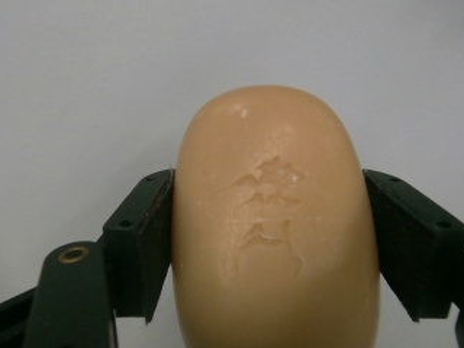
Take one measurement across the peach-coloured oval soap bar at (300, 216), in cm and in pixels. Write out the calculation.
Physical size ≈ 5.2 cm
Endpoints: (173, 216), (371, 216)
Apparent size = 371 - 173 = 198 px
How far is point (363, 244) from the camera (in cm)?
7.7
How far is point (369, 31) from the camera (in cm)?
21.6
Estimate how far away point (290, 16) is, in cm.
22.4
